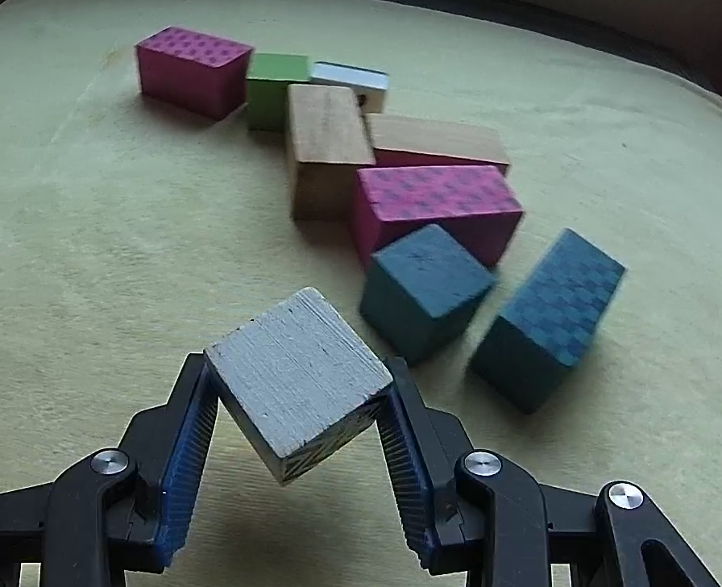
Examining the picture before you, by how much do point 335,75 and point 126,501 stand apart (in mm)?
206

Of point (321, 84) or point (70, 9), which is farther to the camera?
point (70, 9)

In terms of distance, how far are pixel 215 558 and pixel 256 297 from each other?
0.286 feet

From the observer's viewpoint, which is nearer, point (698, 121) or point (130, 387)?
point (130, 387)

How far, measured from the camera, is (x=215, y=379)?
0.104 m

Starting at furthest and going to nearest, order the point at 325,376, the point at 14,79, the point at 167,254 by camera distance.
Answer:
the point at 14,79, the point at 167,254, the point at 325,376

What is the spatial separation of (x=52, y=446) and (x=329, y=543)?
84 mm

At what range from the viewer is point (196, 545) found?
114 mm

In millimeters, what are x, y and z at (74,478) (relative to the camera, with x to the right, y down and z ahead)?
(-46, 33, 69)

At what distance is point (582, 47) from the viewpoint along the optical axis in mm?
392

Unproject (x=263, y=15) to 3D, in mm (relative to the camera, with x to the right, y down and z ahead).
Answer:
(-67, -204, 318)

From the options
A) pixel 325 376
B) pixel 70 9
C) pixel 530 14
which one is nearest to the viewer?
pixel 325 376

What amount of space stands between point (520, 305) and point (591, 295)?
0.030 m

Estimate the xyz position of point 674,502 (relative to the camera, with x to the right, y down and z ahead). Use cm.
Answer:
(11.3, 7.6, 13.9)

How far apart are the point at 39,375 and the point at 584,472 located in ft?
0.582

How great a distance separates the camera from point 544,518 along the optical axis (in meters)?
0.071

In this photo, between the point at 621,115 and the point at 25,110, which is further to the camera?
the point at 621,115

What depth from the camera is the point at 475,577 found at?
0.215 ft

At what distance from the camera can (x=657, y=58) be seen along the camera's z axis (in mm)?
445

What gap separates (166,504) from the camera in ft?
0.235

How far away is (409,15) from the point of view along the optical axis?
0.357 meters

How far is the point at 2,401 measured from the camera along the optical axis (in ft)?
0.401

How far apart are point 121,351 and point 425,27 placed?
0.331 meters
